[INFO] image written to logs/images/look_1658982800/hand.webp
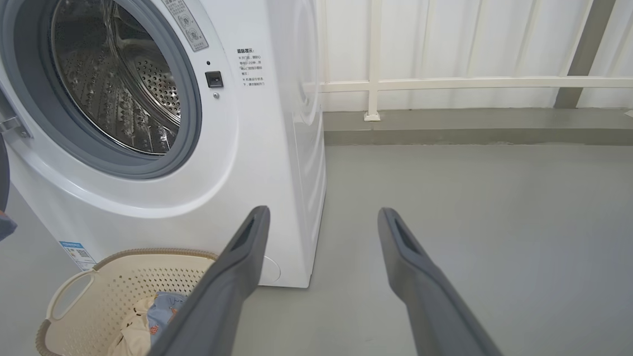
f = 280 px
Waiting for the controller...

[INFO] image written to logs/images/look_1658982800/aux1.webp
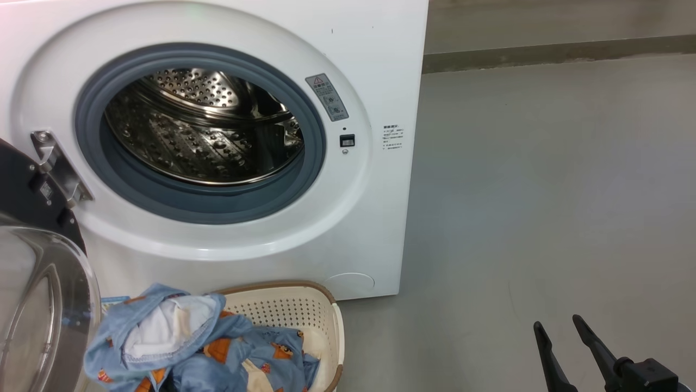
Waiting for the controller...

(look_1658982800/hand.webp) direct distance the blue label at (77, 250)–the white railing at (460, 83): 131.3 centimetres
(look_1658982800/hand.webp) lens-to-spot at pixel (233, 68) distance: 34.9 centimetres
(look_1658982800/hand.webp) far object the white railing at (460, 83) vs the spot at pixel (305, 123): the white railing at (460, 83)
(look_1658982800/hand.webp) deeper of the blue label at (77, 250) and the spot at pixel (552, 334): the blue label at (77, 250)
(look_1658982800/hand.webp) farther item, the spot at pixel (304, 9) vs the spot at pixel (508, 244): the spot at pixel (508, 244)
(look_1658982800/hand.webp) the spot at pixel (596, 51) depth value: 95.1 centimetres
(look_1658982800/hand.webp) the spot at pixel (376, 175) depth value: 94.4 centimetres
